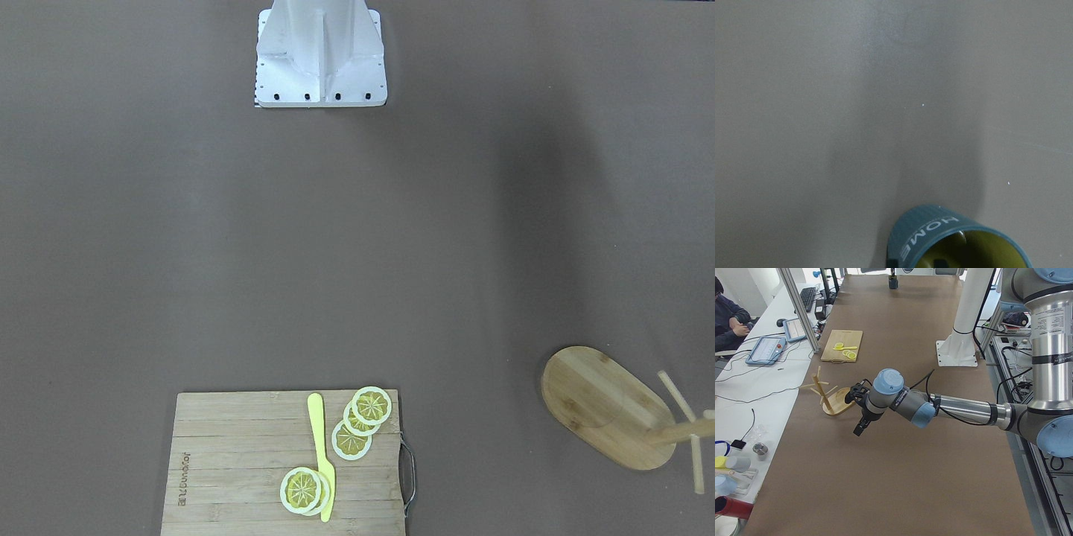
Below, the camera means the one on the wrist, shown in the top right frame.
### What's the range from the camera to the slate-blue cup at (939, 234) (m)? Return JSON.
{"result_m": 0.169}

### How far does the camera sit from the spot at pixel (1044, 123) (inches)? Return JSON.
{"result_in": 11.0}

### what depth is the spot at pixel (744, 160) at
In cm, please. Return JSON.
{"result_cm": 23.0}

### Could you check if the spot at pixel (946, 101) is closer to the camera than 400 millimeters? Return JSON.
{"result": true}

